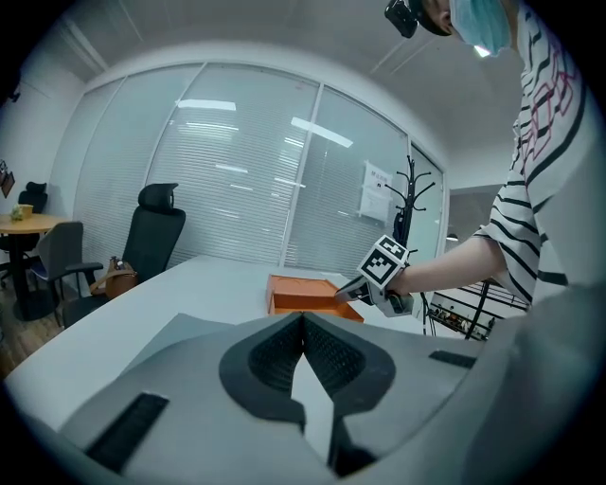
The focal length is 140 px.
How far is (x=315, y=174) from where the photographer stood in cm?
98.2

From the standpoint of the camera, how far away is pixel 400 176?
1.22 metres

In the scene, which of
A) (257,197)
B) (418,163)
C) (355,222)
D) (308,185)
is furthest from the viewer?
(418,163)

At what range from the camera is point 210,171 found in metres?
0.78

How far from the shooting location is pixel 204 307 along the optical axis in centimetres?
32.3

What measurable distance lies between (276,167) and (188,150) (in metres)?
0.63

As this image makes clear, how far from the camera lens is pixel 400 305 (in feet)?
0.82

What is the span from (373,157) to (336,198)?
0.58 m

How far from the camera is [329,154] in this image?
3.254ft

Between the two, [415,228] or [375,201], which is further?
[415,228]

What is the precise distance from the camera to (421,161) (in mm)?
1353

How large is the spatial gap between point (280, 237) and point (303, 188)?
1.251 ft

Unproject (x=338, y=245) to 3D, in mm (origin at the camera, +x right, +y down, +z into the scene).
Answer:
(281, 23, 1090)

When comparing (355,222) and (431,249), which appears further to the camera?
(431,249)

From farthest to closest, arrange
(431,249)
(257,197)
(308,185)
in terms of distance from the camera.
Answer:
(431,249), (308,185), (257,197)

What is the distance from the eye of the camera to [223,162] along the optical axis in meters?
0.80

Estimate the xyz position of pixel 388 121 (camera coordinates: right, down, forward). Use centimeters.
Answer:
(92.7, -130.3, 112.1)

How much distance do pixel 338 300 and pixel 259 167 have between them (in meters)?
0.91

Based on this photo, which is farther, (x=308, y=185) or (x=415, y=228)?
(x=415, y=228)

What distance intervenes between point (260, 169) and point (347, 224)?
0.76 metres

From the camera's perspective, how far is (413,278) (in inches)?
8.79

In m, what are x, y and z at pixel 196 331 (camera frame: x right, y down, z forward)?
(-0.212, 0.178, 0.222)

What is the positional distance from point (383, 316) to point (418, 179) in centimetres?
173.0
